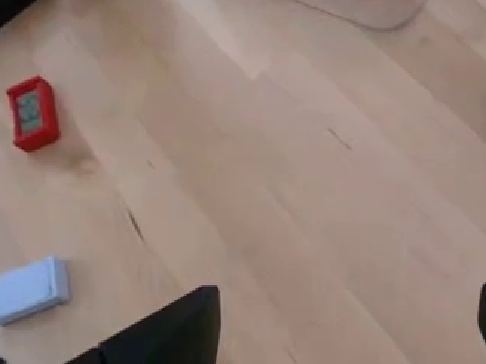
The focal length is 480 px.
Q1. Which side of the image, right or left, is farther from the white block @ (26, 291)?
A1. Right

Q2. To come at the white block @ (26, 291) from its side facing the gripper, should you approach it from its left or right, in the camera's view?
A2. Right

